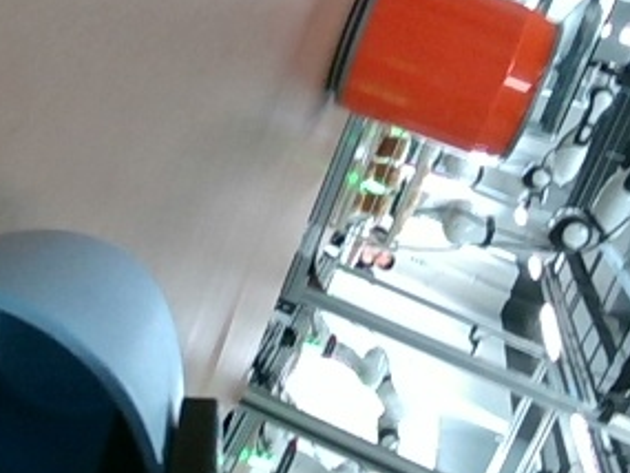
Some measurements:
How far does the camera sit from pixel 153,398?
14.1 centimetres.
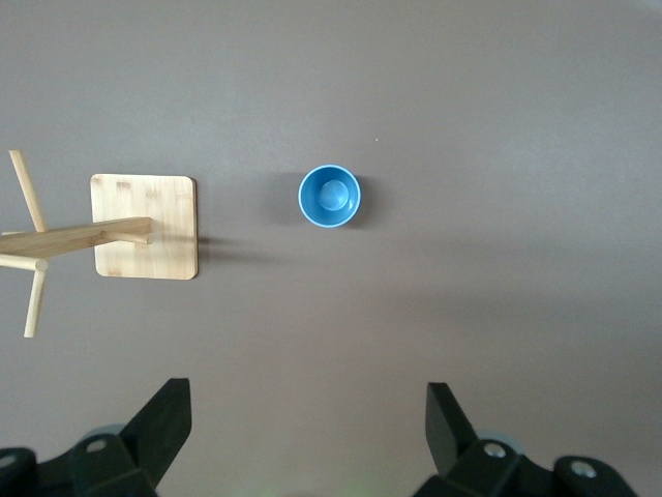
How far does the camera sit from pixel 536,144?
58.5 centimetres.
